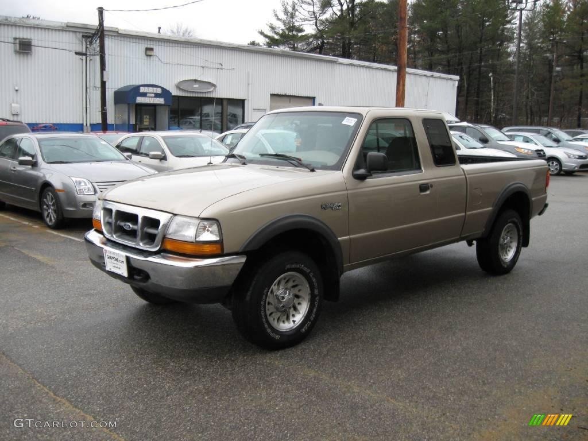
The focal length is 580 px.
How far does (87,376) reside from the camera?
3.87 metres

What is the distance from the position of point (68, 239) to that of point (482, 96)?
64.0 m

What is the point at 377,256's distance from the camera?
5.13 metres

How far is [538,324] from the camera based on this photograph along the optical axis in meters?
5.12

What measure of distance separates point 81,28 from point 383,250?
81.9 ft

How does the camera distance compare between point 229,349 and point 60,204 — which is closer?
point 229,349

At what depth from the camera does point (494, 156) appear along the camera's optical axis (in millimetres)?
7121

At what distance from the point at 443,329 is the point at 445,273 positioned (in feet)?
6.97

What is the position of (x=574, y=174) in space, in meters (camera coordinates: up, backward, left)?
(1.84, -23.12, -11.18)

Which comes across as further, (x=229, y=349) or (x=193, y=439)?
(x=229, y=349)

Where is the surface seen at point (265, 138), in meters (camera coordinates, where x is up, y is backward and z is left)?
(0.78, -5.50, 0.27)

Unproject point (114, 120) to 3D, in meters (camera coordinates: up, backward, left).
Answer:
(4.78, -27.67, 8.56)

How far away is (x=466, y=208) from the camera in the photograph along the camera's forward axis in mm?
6004

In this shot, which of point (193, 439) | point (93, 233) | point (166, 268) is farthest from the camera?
point (93, 233)

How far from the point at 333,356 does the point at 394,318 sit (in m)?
1.10

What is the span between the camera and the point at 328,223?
4.60 metres

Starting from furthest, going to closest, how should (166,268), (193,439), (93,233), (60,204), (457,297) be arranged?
(60,204)
(457,297)
(93,233)
(166,268)
(193,439)

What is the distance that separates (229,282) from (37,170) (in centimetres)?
704

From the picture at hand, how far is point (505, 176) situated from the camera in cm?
652

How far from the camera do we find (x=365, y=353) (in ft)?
14.4

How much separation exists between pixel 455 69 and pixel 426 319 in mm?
57689

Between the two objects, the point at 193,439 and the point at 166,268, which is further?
the point at 166,268

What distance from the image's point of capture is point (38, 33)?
82.3 feet
